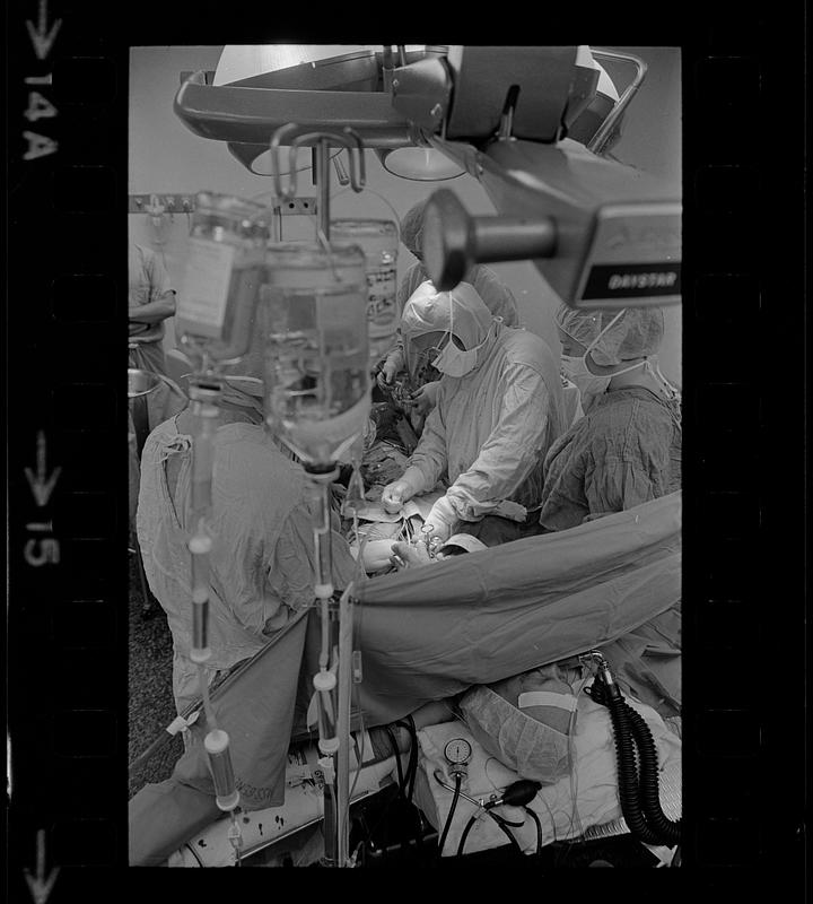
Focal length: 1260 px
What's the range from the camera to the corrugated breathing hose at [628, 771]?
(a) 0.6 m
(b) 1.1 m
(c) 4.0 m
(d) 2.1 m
d
